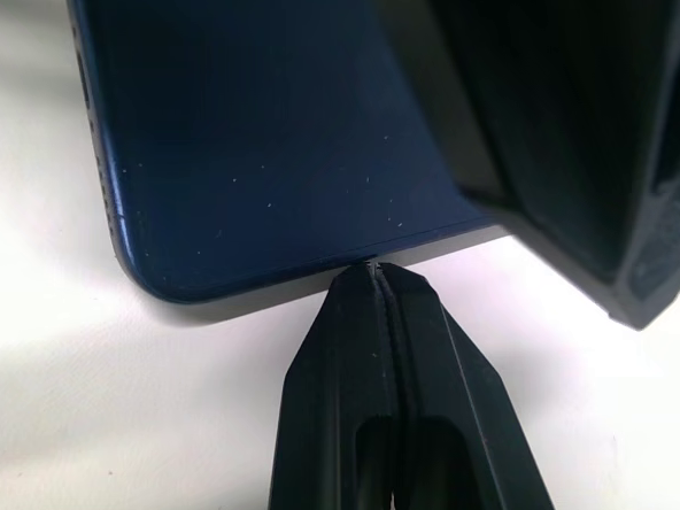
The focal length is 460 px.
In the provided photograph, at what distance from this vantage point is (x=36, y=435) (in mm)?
78

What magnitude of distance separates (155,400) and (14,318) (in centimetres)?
3.0

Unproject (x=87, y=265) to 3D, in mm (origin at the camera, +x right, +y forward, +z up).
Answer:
(-50, 89, -2)

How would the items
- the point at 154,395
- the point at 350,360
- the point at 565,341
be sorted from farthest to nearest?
the point at 565,341, the point at 154,395, the point at 350,360

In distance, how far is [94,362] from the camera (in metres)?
0.084

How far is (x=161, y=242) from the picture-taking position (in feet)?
0.253

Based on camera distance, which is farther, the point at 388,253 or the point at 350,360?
the point at 388,253

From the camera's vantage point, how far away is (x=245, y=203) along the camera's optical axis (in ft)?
0.276

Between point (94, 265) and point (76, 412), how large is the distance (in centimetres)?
2.8

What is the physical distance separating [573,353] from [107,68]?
132 mm

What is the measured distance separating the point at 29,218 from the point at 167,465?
0.178 ft

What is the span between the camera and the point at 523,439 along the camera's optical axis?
5.9 centimetres

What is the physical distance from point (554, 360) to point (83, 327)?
0.373ft

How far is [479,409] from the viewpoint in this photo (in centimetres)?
6.0

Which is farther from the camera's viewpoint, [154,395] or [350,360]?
[154,395]

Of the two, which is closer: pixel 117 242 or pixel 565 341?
pixel 117 242

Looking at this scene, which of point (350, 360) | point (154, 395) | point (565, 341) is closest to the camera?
point (350, 360)

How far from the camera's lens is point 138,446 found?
0.271 feet

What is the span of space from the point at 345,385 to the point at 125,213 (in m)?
0.047

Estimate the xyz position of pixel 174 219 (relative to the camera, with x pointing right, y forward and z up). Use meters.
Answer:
(-0.029, 0.078, 0.006)

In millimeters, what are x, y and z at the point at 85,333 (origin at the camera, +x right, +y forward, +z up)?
(-48, 85, -15)

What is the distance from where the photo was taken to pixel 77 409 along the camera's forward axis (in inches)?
3.19

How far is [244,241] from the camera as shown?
0.083 meters
